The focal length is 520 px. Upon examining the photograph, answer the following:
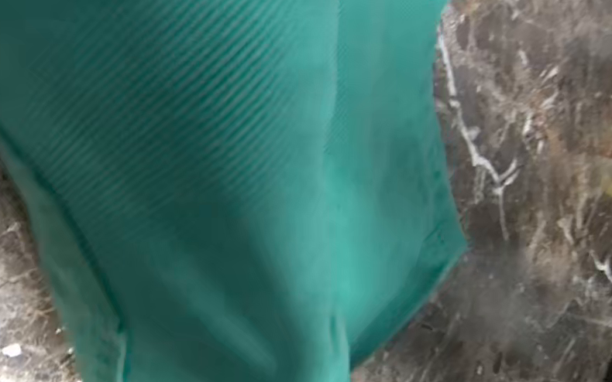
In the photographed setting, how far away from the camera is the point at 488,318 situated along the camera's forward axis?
0.427 m

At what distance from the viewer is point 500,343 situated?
1.480 ft

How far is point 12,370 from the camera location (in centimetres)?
14.7

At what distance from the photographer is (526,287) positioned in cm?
47.0

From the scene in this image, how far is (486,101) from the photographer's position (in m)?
0.365

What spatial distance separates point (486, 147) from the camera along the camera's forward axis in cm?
37.6

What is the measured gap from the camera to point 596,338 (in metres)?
0.635

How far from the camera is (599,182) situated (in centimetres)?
55.1

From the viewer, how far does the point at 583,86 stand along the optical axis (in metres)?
0.480
